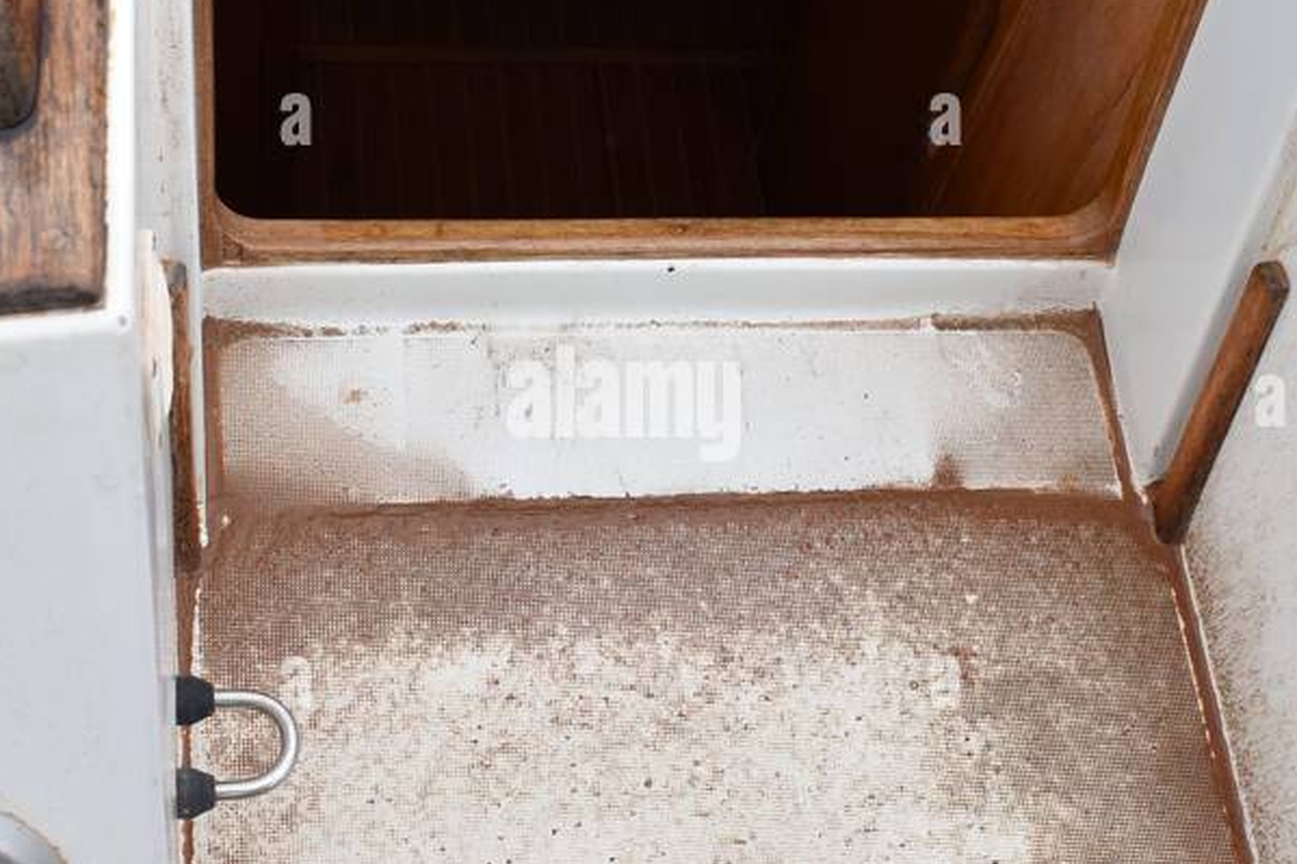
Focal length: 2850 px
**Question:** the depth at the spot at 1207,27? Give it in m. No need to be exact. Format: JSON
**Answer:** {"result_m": 1.5}

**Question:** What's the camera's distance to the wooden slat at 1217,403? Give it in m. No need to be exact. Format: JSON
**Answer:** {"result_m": 1.5}

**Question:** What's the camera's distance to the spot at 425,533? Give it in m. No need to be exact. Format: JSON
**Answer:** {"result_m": 1.6}

